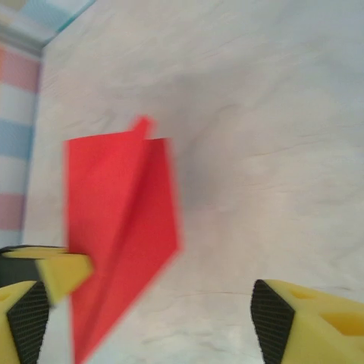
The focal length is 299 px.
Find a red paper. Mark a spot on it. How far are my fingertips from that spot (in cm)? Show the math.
Where the fingertips would meet: pixel (149, 295), depth ~ 9.3 cm
Red paper: pixel (121, 220), depth ~ 23.2 cm
Ahead = object depth - fingertip depth = 23.2 - 9.3 = 13.9 cm
Right of the fingertips ~ -1.9 cm
Down from the fingertips ~ -0.6 cm
Total distance = sqrt(ahead**2 + right**2 + down**2) = sqrt(13.9**2 + (-1.9)**2 + (-0.6)**2) = 14.0 cm
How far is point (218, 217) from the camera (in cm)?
29.3
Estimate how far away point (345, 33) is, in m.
0.227
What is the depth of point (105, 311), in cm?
23.5
